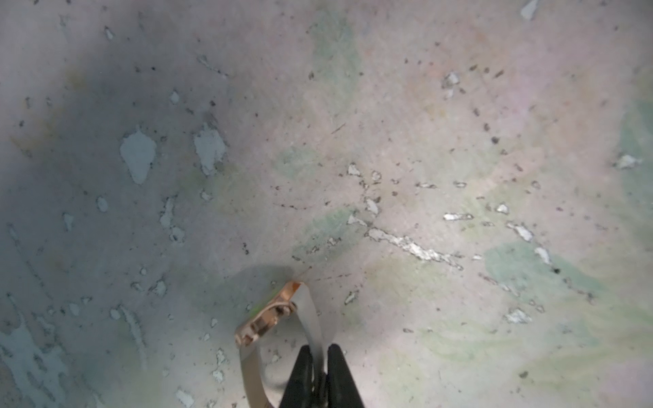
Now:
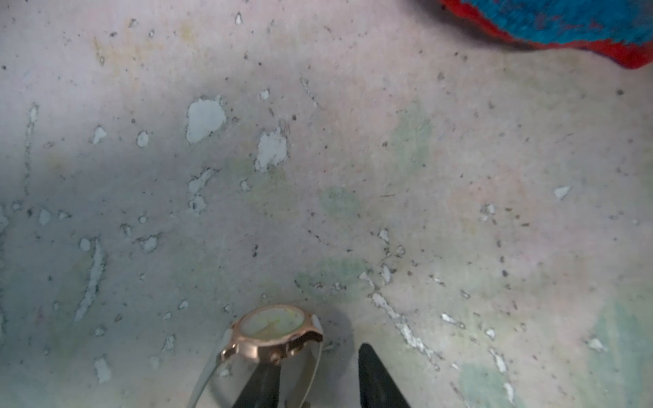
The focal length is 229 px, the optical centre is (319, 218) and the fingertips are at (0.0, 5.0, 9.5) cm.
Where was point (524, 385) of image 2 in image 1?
[557, 240]
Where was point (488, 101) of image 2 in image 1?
out of view
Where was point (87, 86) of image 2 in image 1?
[33, 184]
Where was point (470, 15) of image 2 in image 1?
out of view
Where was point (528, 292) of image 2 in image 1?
[529, 146]
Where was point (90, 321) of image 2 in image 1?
[155, 368]
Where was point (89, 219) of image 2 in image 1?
[105, 293]
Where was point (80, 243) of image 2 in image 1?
[111, 315]
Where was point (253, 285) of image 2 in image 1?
[260, 278]
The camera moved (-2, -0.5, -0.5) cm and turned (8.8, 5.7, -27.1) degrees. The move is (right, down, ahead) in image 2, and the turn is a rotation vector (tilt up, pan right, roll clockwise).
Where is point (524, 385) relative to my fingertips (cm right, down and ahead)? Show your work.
Same point in image 1: (557, 240)
Lens distortion: small
With the camera's turn undone = (557, 240) rotated by (-8.8, -5.7, 27.1) degrees = (485, 371)
Parallax in x = 485 - 524 = -39 px
Pixels from centre = 485 - 319 = 166 px
Depth = (focal length * move right - pixels from centre * move ahead) / parallax = (229 * (-2) - 166 * (-0.5)) / (-39) = (-458 - (-83)) / (-39) = -375 / (-39) = 9.6 cm
Right of the camera: about 8.7 cm
Down from the camera: about 6.6 cm
From the fingertips = (right, down, depth) - fingertips = (8.7, 6.6, 9.6) - (0.0, 5.0, 9.5) = (8.7, 1.6, 0.1) cm
Would closing now pinch that exact spot? no
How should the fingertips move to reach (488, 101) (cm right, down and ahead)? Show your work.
Same point in image 1: out of view, so can't triangulate
Depth by eye: about 9.7 cm
Right of the camera: about 7.2 cm
Down from the camera: about -4.7 cm
From the fingertips = (right, down, depth) - fingertips = (7.2, -4.7, 9.7) - (0.0, 5.0, 9.5) = (7.2, -9.7, 0.2) cm
Would closing now pinch that exact spot? no
